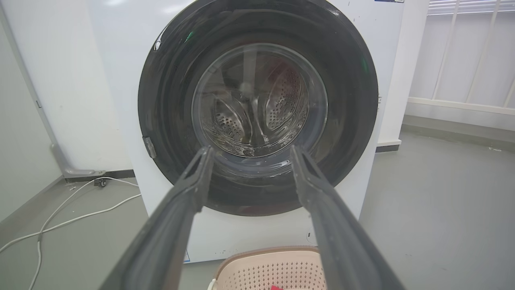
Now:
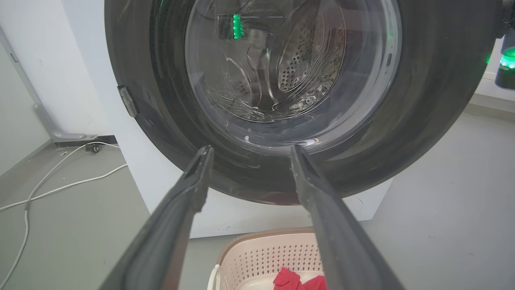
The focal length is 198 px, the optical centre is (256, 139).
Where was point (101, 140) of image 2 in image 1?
[109, 175]
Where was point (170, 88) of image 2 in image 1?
[180, 136]
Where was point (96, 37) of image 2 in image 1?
[129, 103]
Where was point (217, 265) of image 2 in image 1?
[214, 279]
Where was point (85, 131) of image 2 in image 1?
[95, 167]
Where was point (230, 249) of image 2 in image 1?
[225, 266]
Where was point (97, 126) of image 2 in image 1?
[105, 162]
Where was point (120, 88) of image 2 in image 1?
[144, 137]
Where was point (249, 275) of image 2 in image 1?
out of view
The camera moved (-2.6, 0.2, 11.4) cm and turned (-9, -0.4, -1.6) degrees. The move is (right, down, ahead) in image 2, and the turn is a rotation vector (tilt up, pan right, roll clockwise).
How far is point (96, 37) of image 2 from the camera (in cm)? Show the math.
Same point in image 1: (129, 103)
Lens distortion: too large to triangulate
Depth ≈ 27.0 cm
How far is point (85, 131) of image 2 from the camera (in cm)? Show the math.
Same point in image 1: (95, 167)
Lens distortion: small
Corrected for the turn = (95, 167) rotated by (9, 0.4, 1.6) degrees = (98, 131)
Disparity in x = 98 − 85 = 13 px
Pixels from centre = 98 − 256 = -158 px
Depth = (focal length × move right − pixels from centre × move ahead) ÷ disparity = (198 × (-2.6) − (-158) × 11.4) ÷ 13 = (-514.8 − (-1801.2)) ÷ 13 = 1286.4 ÷ 13 = 99.0 cm
